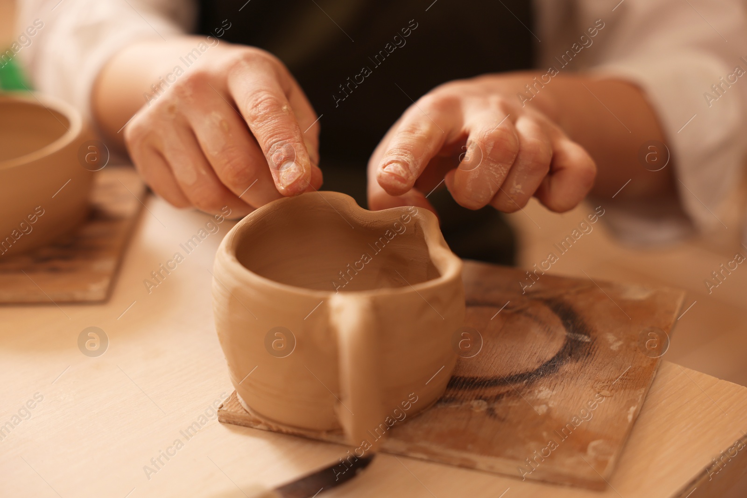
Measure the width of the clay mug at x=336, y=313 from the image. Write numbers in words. ten centimetres
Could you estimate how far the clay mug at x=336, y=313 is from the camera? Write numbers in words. thirty-two centimetres
